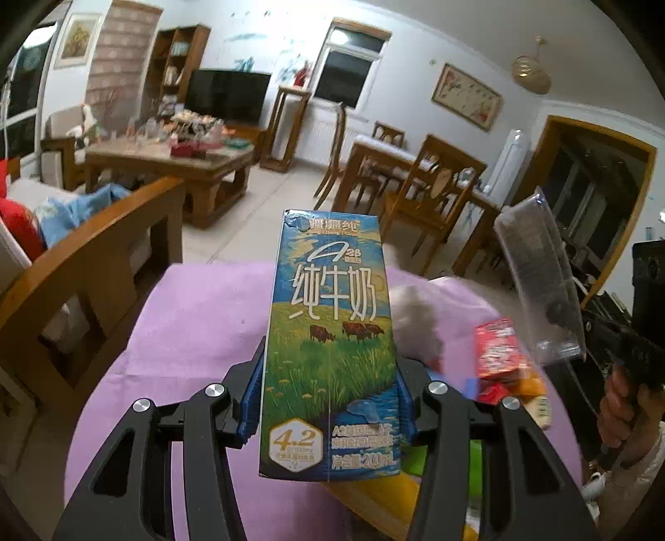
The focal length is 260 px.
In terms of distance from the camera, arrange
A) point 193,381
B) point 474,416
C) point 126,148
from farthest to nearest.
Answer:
1. point 126,148
2. point 193,381
3. point 474,416

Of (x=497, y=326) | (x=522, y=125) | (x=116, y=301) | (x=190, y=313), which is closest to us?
(x=190, y=313)

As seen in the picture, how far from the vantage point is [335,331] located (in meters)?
0.096

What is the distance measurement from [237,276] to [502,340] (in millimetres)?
282

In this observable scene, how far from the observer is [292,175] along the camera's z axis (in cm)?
298.0

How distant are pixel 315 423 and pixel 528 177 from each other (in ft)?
14.313

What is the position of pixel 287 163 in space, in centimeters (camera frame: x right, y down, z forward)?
(-50.0, -147.6, 304.0)

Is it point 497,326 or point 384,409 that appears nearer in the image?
point 384,409

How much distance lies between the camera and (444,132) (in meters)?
2.952

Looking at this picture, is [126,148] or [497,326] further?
[126,148]

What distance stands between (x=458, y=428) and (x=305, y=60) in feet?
12.709

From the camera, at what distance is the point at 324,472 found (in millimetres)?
68

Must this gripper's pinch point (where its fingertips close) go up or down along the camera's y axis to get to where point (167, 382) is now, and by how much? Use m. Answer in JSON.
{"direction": "down", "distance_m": 0.036}

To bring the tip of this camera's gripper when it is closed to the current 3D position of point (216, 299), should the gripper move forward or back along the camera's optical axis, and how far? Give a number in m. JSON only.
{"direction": "forward", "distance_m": 0.088}

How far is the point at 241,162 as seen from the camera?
5.885 feet

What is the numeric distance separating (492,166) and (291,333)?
4.260 m

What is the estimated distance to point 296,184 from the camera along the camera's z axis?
9.102ft

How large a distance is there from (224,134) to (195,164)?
0.641 meters

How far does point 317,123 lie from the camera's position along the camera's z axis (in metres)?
3.061

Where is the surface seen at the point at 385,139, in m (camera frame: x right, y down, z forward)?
(0.775, -1.834, 2.971)

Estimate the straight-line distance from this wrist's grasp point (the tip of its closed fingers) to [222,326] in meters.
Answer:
0.111

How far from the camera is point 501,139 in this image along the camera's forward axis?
2785mm

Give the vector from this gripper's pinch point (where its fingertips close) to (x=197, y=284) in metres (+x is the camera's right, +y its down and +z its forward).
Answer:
(-0.123, -0.030, 0.093)

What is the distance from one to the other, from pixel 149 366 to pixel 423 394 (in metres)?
0.172

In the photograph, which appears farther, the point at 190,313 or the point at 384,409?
the point at 190,313

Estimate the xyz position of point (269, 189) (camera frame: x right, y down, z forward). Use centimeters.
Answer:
(-57.9, -90.1, 244.9)

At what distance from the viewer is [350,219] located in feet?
0.417
